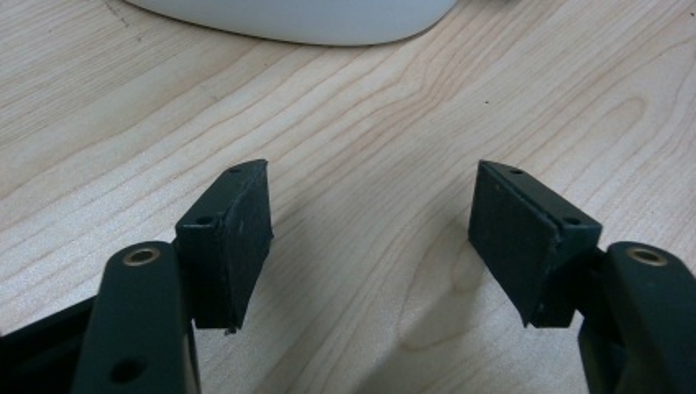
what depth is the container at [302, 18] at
5.3 inches
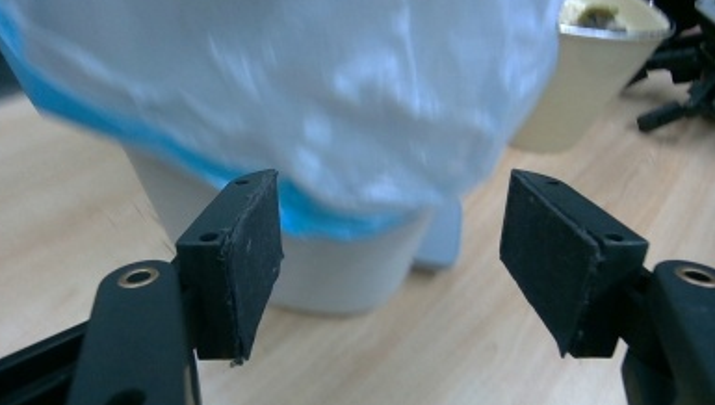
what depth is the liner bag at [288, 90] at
4.9 inches
